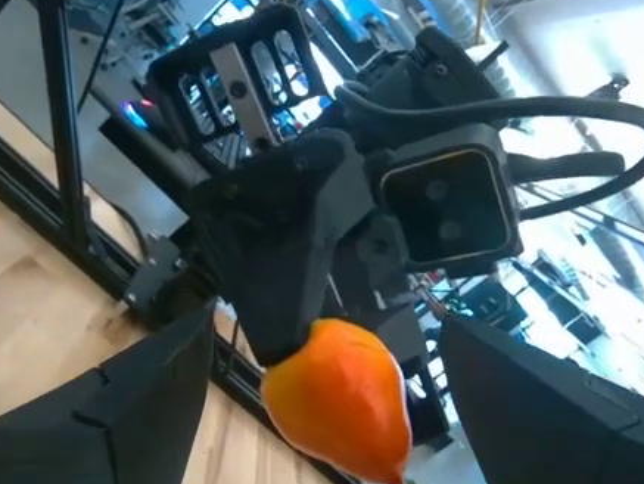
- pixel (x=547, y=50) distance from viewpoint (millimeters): 4337
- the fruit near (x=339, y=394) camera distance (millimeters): 99
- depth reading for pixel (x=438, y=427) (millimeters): 206
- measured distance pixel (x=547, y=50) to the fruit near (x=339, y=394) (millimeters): 4980
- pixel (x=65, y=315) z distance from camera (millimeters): 467
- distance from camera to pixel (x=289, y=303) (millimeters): 118
